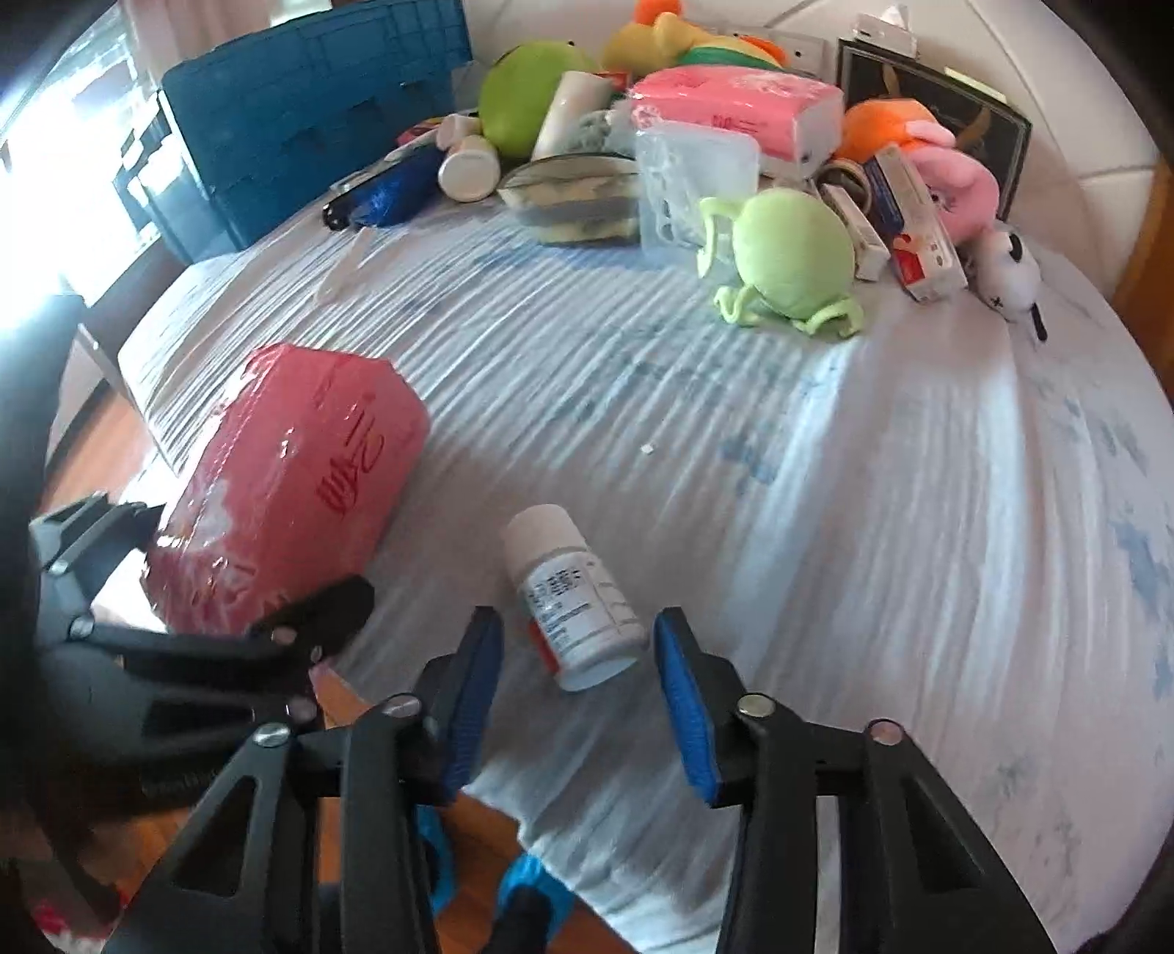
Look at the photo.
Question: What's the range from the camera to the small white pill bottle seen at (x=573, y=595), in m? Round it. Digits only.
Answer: 0.11

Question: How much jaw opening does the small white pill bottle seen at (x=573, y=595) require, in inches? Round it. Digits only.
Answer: 1

